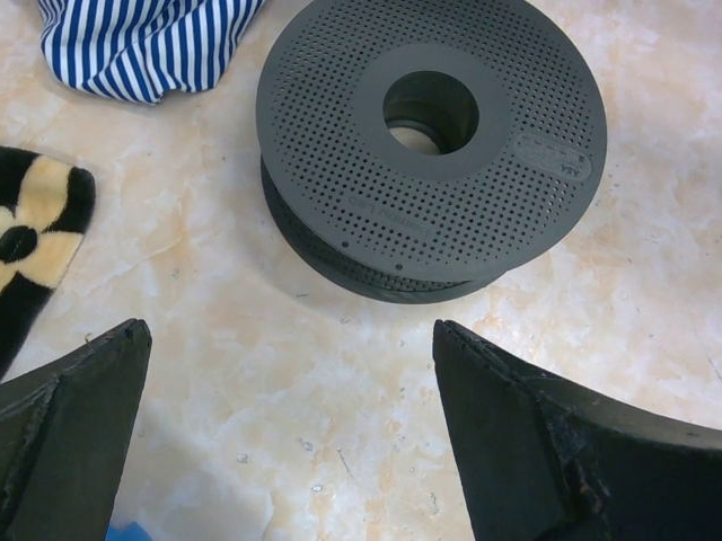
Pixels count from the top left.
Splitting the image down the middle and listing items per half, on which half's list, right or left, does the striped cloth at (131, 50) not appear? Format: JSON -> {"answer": "right"}
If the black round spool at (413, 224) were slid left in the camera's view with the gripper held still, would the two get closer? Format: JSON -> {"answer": "yes"}
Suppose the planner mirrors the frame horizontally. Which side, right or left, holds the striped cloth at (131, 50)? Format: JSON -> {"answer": "right"}
